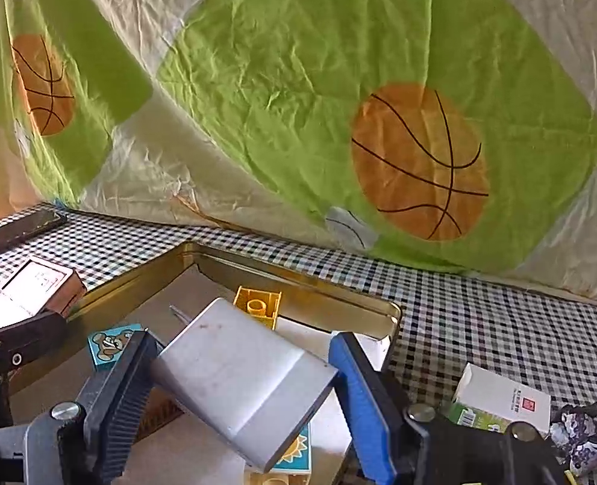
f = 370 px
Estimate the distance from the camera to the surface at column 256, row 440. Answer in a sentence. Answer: The surface at column 256, row 440 sits about 8.7 cm away.
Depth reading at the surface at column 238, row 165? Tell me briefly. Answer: Estimated at 42.2 cm.
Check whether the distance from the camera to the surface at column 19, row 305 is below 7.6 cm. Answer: No.
